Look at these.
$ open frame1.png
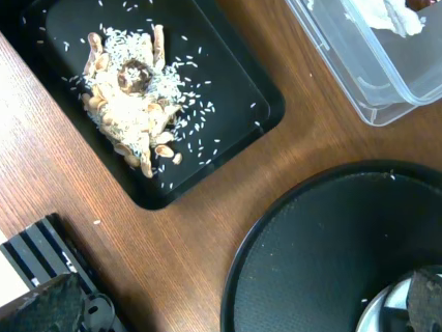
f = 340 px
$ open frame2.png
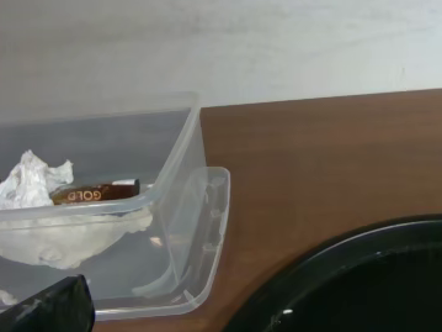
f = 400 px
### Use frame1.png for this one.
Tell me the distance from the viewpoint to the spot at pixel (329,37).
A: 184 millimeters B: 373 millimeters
B: 373 millimeters

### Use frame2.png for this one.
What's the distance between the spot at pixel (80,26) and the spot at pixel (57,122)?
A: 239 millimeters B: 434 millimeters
A: 239 millimeters

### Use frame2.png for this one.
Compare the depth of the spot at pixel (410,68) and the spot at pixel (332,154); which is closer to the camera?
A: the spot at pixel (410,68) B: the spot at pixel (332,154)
B: the spot at pixel (332,154)

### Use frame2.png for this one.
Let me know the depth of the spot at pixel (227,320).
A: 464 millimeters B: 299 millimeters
B: 299 millimeters

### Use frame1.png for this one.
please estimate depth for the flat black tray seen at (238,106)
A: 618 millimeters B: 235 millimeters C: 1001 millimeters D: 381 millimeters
D: 381 millimeters

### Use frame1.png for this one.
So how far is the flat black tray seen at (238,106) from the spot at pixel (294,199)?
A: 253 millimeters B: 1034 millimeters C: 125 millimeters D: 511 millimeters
C: 125 millimeters

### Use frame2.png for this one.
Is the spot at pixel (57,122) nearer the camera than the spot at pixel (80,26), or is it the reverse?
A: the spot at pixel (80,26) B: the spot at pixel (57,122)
B: the spot at pixel (57,122)

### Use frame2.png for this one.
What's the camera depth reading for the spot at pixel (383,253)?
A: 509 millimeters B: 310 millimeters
B: 310 millimeters

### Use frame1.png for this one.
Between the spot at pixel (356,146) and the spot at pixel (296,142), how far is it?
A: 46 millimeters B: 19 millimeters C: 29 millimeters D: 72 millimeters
D: 72 millimeters

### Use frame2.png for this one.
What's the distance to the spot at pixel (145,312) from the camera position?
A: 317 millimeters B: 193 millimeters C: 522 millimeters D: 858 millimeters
A: 317 millimeters

